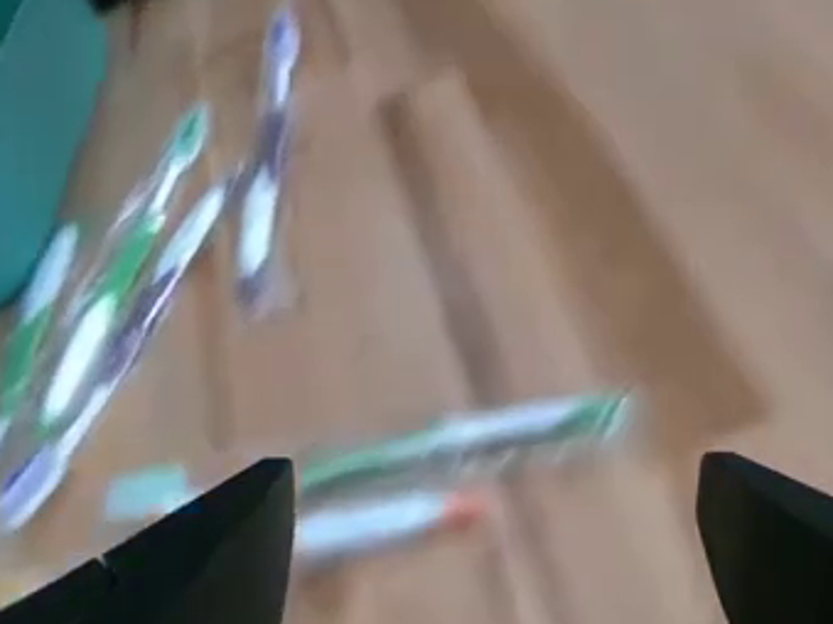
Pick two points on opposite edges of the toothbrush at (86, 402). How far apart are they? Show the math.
Physical span ≈ 18.6 cm
Edge pixels: (1, 529), (237, 179)
Span in pixels = √((237 − 1)² + (529 − 179)²) = 422 px
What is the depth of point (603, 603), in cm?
22.6
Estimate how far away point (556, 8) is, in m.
0.39
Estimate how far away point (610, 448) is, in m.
0.25
